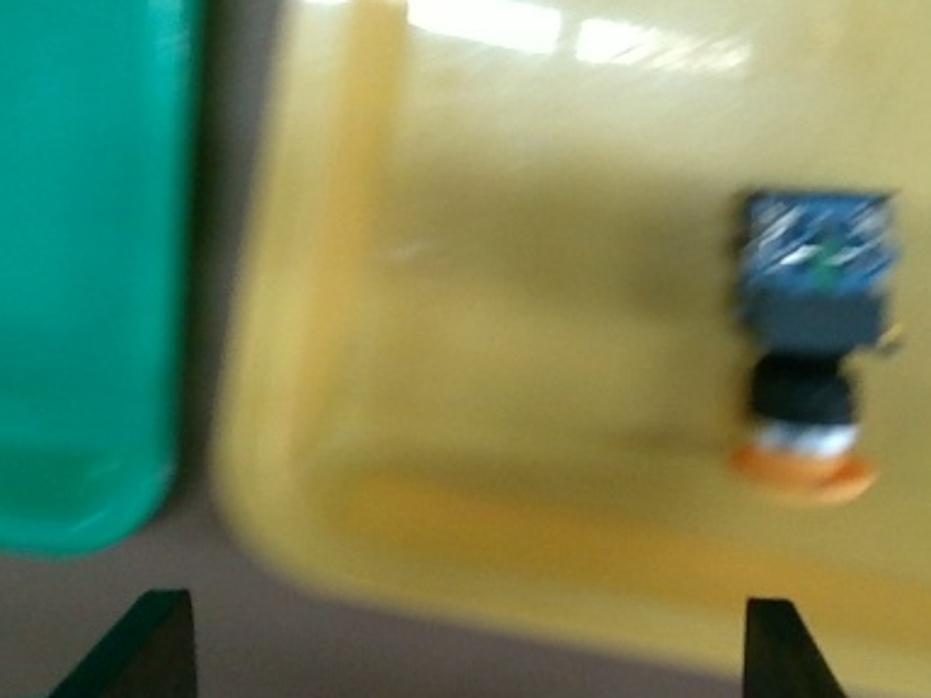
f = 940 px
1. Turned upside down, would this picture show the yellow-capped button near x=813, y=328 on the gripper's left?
yes
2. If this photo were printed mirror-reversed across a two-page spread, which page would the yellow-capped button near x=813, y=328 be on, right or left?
left
